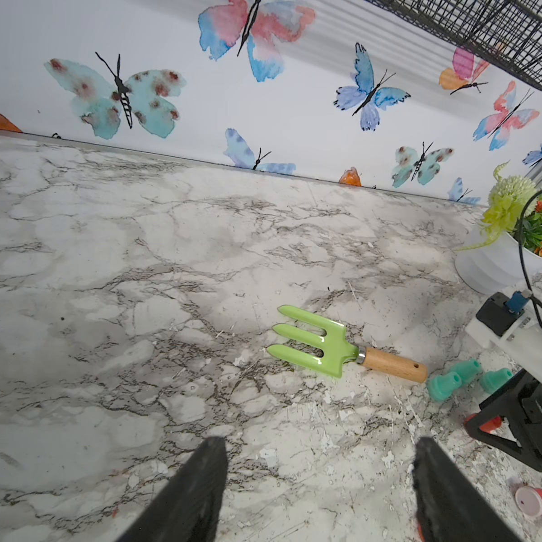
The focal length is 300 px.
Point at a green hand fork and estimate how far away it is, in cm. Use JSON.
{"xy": [334, 345], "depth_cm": 36.2}
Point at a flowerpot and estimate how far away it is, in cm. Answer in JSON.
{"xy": [488, 266], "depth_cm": 50.8}
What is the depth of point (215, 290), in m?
0.351
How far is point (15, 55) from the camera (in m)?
0.341
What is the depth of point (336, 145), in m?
0.560
